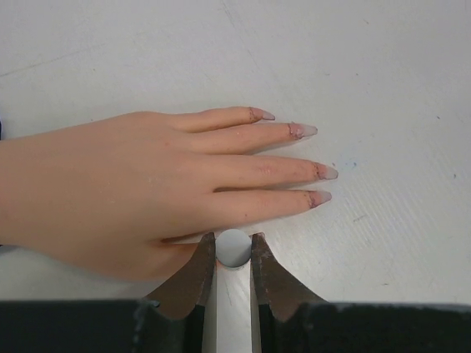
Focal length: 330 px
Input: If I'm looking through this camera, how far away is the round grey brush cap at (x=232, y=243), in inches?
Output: Roughly 5.1 in
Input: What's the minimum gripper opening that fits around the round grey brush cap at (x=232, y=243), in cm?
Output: Roughly 1.3 cm
